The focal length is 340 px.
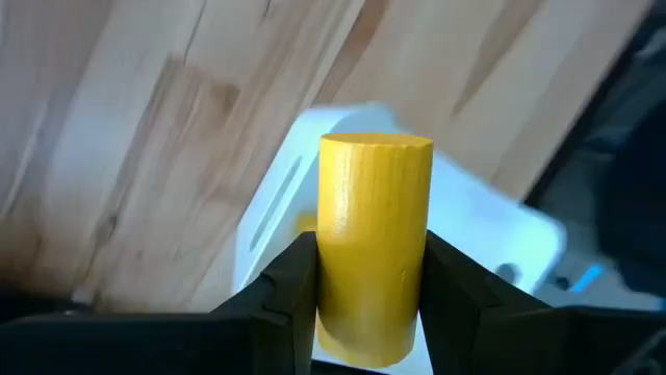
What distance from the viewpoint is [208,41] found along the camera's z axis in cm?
19.5

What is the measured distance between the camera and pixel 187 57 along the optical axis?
195 mm

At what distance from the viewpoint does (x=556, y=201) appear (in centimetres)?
34.1

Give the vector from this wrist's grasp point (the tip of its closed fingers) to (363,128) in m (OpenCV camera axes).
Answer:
(0.003, -0.048, 0.047)

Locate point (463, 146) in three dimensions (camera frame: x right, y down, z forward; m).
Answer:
(0.107, -0.037, 0.281)

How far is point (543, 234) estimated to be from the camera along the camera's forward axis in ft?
0.769

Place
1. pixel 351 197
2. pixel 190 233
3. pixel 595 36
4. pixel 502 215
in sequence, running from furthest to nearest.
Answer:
pixel 595 36, pixel 502 215, pixel 190 233, pixel 351 197

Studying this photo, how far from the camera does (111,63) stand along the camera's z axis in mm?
184

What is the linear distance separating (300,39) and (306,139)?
0.075m

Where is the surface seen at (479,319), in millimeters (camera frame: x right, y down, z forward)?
(27, 24, 63)

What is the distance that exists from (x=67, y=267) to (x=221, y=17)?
183 millimetres

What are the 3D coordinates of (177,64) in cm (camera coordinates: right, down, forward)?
(-9.2, -7.3, 19.4)

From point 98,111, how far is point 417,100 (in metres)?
0.208

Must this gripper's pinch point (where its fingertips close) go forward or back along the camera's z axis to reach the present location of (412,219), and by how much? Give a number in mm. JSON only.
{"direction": "back", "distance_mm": 26}

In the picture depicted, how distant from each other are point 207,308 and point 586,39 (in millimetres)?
382

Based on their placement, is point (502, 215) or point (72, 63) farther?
point (502, 215)

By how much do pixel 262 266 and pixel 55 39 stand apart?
6.26 inches

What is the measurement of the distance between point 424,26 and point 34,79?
0.770 feet

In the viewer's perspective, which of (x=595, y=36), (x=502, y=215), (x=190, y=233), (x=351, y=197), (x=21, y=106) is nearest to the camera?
(x=351, y=197)

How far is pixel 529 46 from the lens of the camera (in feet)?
0.877

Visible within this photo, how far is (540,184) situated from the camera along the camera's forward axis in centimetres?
32.5

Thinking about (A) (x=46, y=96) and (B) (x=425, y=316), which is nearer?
(B) (x=425, y=316)

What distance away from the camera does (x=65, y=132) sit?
7.39 inches

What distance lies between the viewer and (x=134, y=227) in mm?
218

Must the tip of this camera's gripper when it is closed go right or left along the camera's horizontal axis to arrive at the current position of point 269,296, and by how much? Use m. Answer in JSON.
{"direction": "left", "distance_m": 0.023}

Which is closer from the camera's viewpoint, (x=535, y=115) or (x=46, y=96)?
(x=46, y=96)

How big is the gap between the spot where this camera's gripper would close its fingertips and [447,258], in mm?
31
